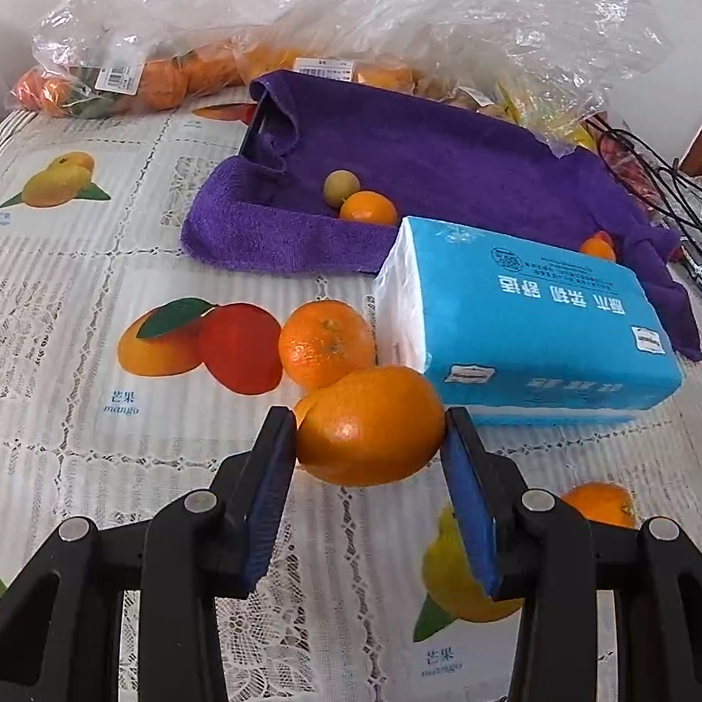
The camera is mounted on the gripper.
**is the small oval orange fruit at x=372, y=428 thinner than 18 mm across
Write 1 for yes and 0 for no.**
0

**Is it the yellowish round fruit at x=341, y=185 or the small oval orange fruit at x=372, y=428 that's farther from the camera?**
The yellowish round fruit is deeper.

**Please give distance of the purple towel at x=443, y=162 from the small oval orange fruit at x=372, y=428. [millimeters] A rough figure will do.**
Somewhere around 308 mm.

